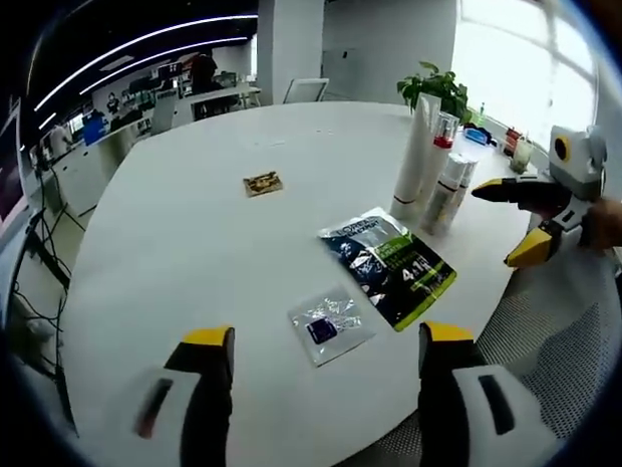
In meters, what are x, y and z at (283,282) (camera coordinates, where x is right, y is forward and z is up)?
(-0.030, 0.226, -0.054)

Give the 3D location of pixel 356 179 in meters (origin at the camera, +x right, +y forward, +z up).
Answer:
(0.087, 0.390, 0.104)

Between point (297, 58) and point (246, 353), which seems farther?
point (297, 58)

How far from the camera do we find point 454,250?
261 millimetres

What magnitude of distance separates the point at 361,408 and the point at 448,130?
348 millimetres

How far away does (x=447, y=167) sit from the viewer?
22.0 cm

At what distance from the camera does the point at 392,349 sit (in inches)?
6.70

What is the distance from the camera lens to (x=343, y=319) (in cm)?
19.5

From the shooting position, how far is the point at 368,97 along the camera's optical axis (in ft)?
8.424

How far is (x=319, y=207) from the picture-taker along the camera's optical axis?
0.323m

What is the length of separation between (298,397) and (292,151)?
1.577 ft

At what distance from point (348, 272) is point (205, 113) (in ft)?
9.425

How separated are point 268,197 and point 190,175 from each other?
8.76 inches

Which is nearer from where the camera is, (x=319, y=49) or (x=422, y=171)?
(x=422, y=171)

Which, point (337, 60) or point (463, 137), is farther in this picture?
point (337, 60)

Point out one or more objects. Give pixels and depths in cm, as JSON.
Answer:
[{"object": "brown packet", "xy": [264, 184], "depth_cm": 37.0}]

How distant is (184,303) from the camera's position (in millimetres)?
197

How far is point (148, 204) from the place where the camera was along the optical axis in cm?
33.1
